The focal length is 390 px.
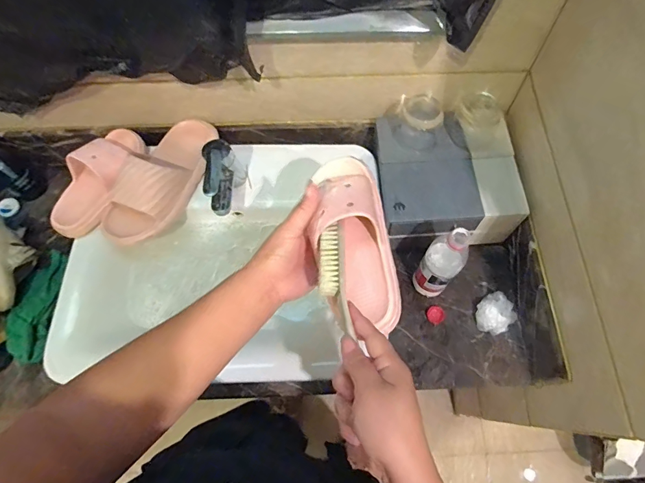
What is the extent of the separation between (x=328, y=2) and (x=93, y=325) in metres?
0.644

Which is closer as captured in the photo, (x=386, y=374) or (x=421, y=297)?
(x=386, y=374)

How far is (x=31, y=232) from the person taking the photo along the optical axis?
0.828 meters

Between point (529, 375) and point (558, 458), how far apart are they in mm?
761

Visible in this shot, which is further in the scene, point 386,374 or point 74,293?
point 74,293

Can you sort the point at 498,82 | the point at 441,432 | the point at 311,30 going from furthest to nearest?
1. the point at 441,432
2. the point at 498,82
3. the point at 311,30

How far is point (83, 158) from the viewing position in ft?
2.312

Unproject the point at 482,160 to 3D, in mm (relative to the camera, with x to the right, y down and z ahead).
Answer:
(306, -153, 709)

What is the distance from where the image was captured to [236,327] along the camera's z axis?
404mm

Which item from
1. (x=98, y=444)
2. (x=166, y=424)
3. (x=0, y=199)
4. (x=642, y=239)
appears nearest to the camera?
(x=98, y=444)

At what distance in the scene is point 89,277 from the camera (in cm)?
71.4

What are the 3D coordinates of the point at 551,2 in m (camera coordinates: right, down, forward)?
(0.337, -0.352, 0.540)

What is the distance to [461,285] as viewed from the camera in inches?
28.81

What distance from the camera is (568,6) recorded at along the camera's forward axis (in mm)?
537

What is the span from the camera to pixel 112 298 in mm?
724

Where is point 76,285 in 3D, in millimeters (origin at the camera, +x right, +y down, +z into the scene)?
(-421, 75, 704)

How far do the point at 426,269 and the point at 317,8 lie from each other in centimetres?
42.7

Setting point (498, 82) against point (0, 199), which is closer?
point (498, 82)

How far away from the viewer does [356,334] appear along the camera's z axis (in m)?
0.372

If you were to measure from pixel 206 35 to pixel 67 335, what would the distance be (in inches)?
20.86

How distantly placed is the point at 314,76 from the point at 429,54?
0.200m

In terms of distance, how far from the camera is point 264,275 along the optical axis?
0.416 m

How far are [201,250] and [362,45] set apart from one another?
0.470 m
